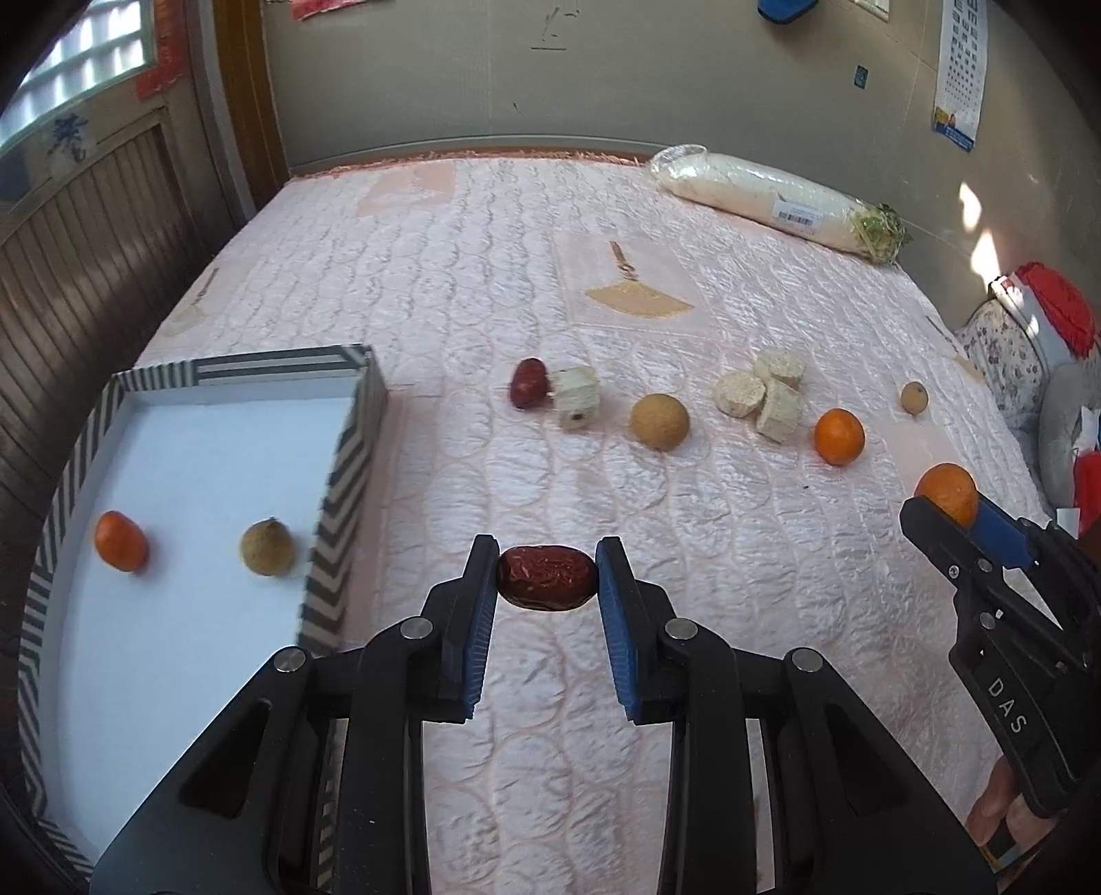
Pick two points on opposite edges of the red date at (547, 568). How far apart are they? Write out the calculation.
Physical size ≈ 1.8 cm
Endpoints: (547, 545), (547, 611)
Apparent size = 611 − 545 = 66 px
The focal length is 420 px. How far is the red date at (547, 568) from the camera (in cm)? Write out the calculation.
Depth = focal length × physical size / apparent size = 420 × 1.8 / 66 = 11.5 cm
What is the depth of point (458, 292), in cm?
27.1
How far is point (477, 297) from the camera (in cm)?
26.4
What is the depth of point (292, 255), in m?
0.308
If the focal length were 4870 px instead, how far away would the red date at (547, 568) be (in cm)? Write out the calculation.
Depth = focal length × physical size / apparent size = 4870 × 1.8 / 66 = 132.8 cm
